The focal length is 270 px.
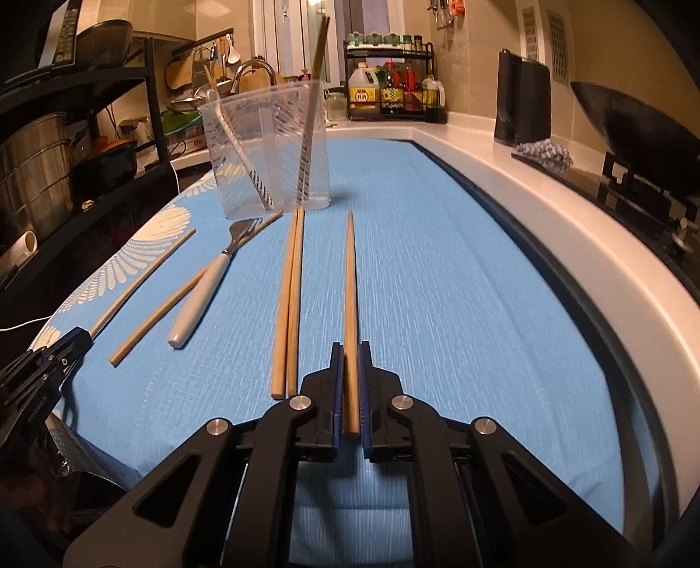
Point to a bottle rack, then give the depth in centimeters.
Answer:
(394,88), 89.4 centimeters

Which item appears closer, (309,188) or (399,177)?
(309,188)

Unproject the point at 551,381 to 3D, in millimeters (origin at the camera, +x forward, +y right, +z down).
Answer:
(111, 112, 53)

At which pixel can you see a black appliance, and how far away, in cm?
[521,105], 40.2 cm

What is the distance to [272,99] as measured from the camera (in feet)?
0.750

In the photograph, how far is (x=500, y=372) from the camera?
0.401 feet

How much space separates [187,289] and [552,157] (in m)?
0.652

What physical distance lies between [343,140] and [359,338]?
0.688 m

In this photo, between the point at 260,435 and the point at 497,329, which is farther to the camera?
the point at 497,329

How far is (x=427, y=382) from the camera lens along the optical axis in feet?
0.408

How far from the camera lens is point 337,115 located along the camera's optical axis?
3.549 feet

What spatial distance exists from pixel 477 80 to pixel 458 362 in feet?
3.121

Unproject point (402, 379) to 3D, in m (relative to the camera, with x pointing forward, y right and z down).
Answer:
(0.127, 0.026, 0.047)

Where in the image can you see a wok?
[635, 127]

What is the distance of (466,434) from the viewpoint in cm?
6.5

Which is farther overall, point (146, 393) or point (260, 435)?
point (146, 393)

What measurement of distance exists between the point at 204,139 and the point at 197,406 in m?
1.371

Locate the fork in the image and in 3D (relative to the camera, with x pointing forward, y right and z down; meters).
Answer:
(206, 289), at (0.178, -0.106, 0.002)

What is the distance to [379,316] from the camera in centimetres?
16.3

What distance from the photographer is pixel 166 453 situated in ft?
0.297

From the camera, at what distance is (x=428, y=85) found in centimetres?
81.2
